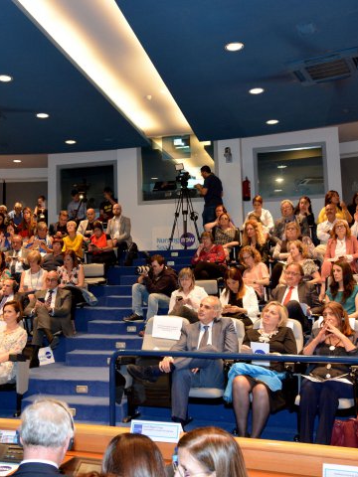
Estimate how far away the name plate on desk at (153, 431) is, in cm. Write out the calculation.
Opposite edges: (129, 429), (182, 433)
Actual size ≈ 26.1 cm
Size in pixels = √((182 − 129)² + (433 − 429)²) = 53 px
Focal length ≈ 550 px
Depth = focal length × actual size ÷ size in pixels = 550 × 26.1 ÷ 53 = 270.8 cm
